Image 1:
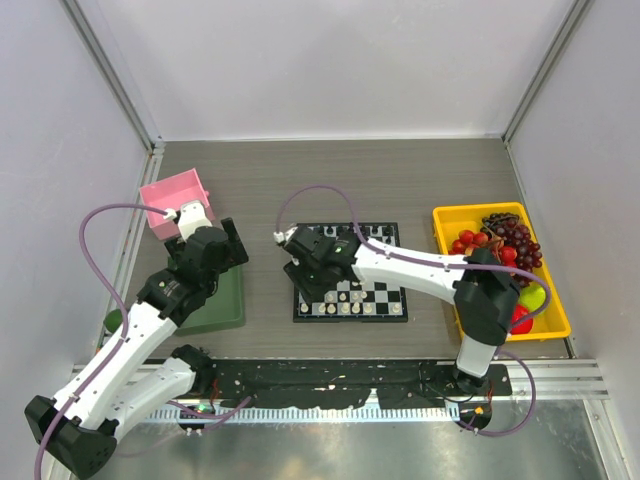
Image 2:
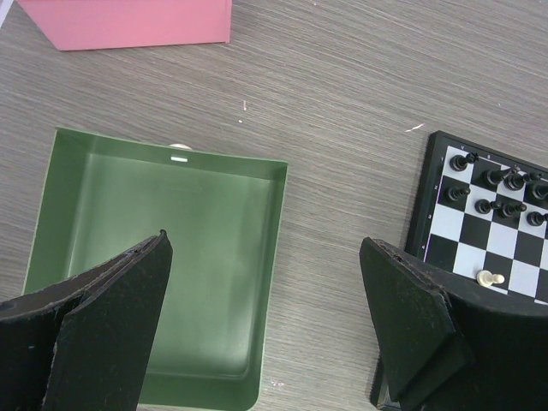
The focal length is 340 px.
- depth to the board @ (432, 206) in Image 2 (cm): 34.0
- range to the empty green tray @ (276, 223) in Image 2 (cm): 29.5
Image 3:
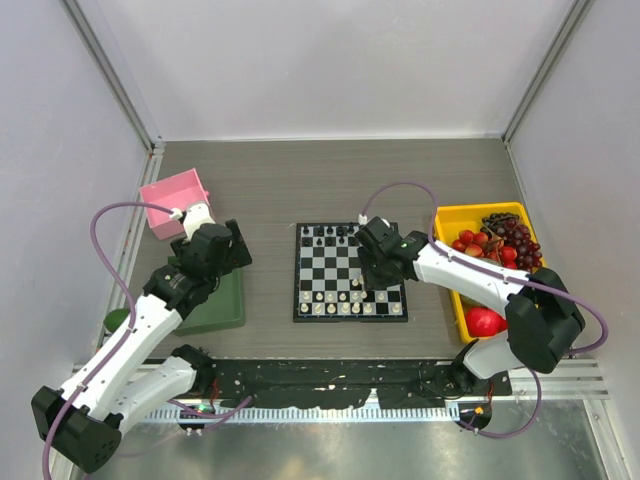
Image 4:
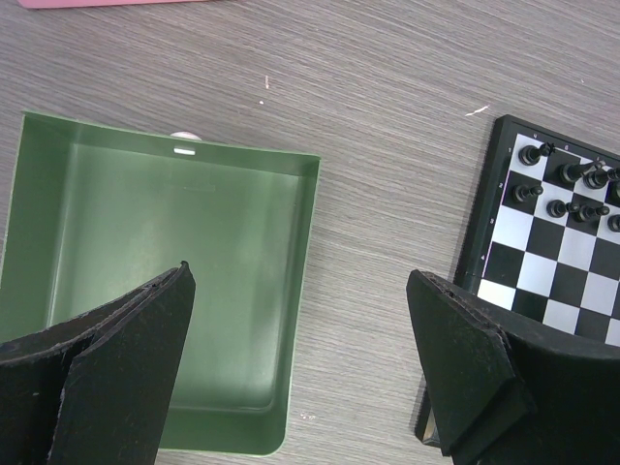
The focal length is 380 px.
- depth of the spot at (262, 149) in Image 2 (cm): 33.9
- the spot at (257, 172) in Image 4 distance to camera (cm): 30.3
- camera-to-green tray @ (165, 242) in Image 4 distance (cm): 29.1
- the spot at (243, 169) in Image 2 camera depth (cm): 30.5
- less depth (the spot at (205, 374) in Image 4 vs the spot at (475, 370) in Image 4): spot at (475, 370) in Image 4
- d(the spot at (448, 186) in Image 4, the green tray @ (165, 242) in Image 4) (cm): 23.8
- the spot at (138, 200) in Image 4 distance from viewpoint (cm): 28.9
